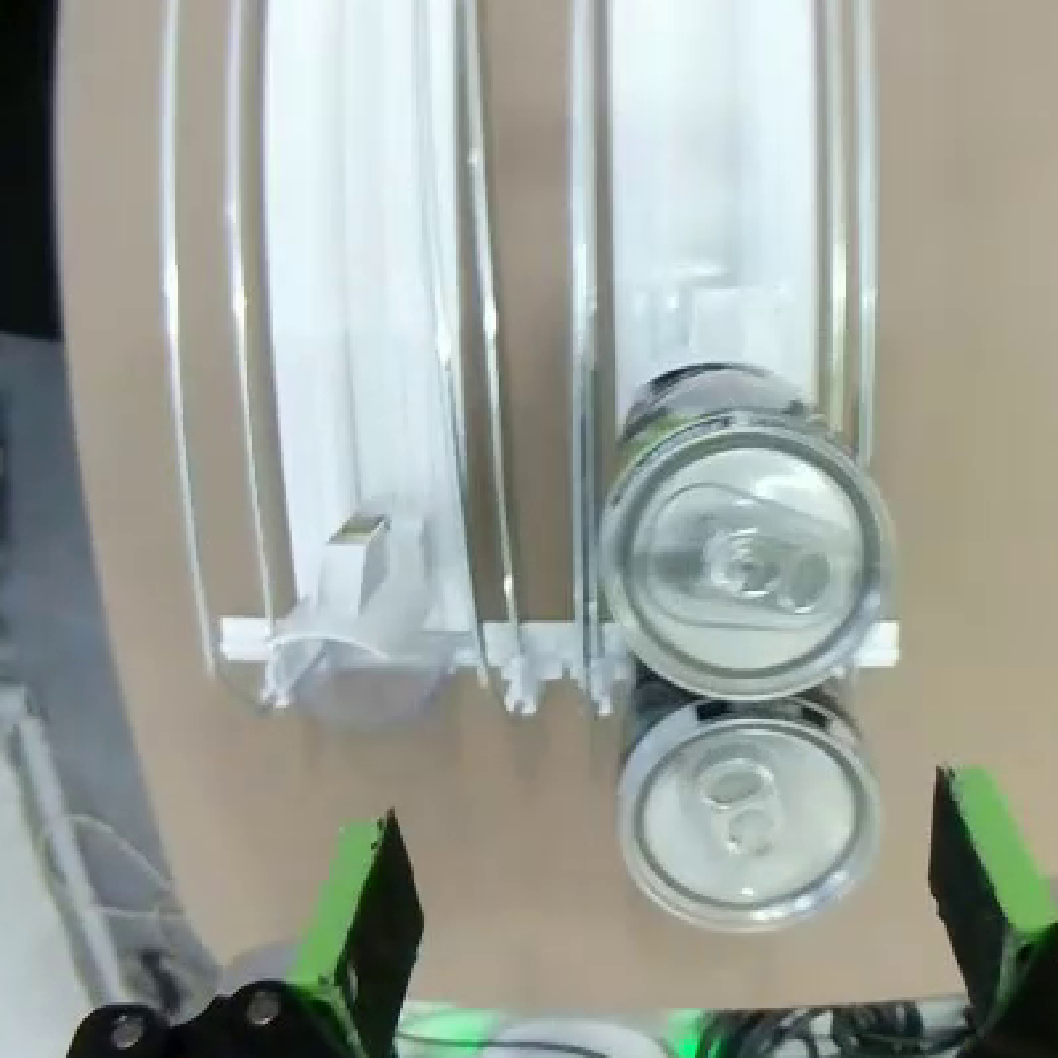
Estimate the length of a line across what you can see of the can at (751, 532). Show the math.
True size ~ 5.4 cm
Edges: (601, 521), (890, 543)
Size in pixels = sqrt((890 - 601)**2 + (543 - 521)**2) = 290 px
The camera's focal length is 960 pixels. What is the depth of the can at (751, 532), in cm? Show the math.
Depth = focal length * true size / size in pixels = 960 * 5.4 / 290 = 17.9 cm
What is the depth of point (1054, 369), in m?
0.308
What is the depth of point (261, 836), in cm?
37.2
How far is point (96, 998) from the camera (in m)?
1.461
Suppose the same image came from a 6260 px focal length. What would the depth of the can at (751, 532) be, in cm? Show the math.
Depth = focal length * true size / size in pixels = 6260 * 5.4 / 290 = 116.6 cm
